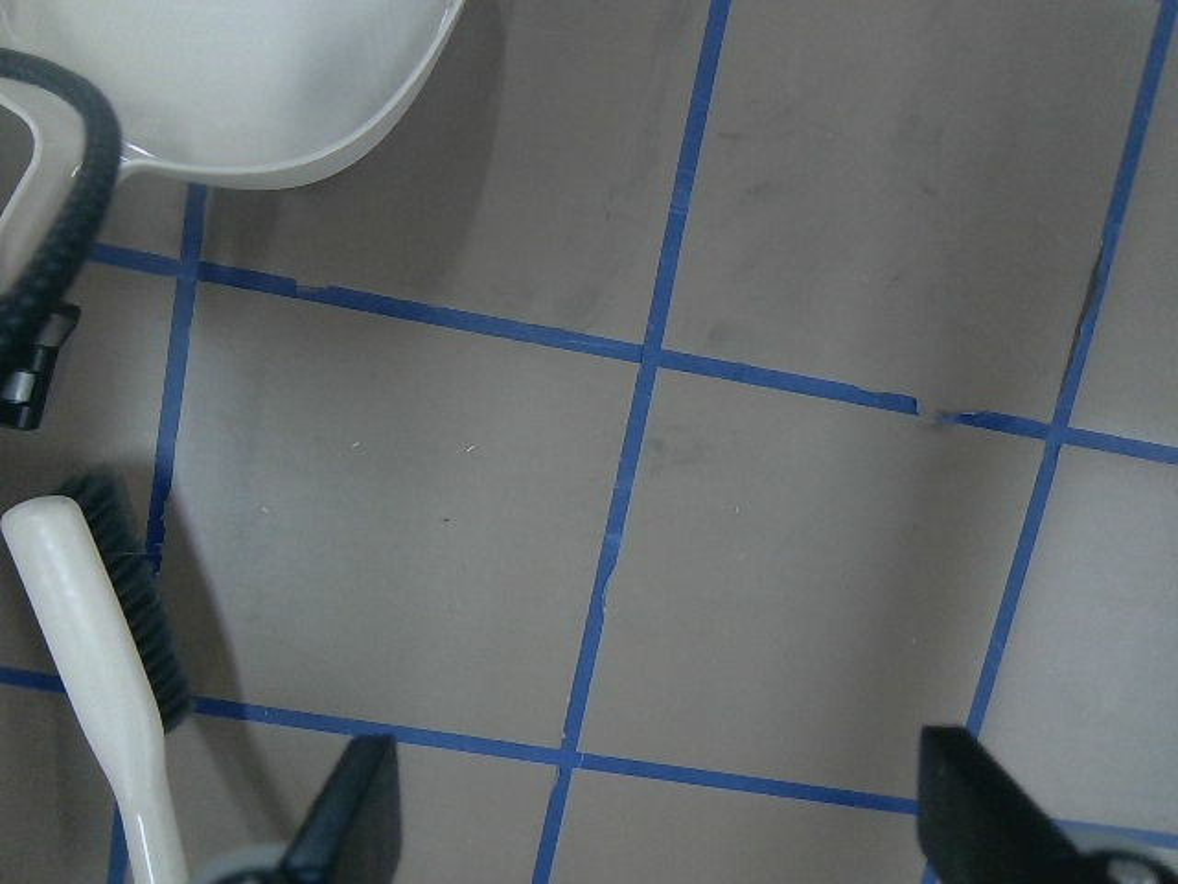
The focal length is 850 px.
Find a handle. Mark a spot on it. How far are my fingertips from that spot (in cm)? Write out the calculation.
Where the fingertips would meet: at (657, 756), depth ~ 16.0 cm
Handle: at (46, 533), depth ~ 40.1 cm
Forward = object depth - fingertip depth = 40.1 - 16.0 = 24.1 cm
Right of the fingertips ~ -27.3 cm
Down from the fingertips ~ -1.4 cm
Straight-line distance = sqrt(forward**2 + right**2 + down**2) = sqrt(24.1**2 + (-27.3)**2 + (-1.4)**2) = 36.4 cm
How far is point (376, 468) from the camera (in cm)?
46.2
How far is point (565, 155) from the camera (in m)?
0.44
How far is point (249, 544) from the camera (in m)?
0.46
